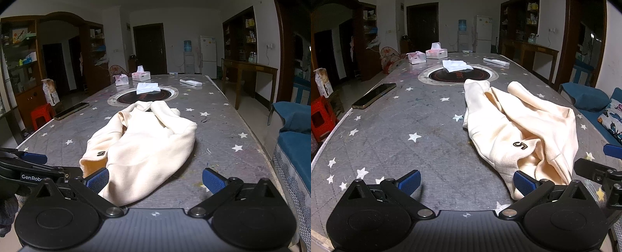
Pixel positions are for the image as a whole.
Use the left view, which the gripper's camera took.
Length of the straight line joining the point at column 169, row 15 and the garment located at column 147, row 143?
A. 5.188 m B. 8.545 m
A
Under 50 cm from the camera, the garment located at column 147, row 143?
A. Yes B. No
A
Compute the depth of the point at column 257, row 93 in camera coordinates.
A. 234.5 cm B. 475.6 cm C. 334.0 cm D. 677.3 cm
A
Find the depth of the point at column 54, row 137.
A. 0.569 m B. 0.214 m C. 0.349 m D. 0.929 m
C
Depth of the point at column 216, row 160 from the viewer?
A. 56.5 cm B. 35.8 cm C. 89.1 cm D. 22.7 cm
D
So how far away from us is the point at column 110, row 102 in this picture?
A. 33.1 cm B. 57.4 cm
B
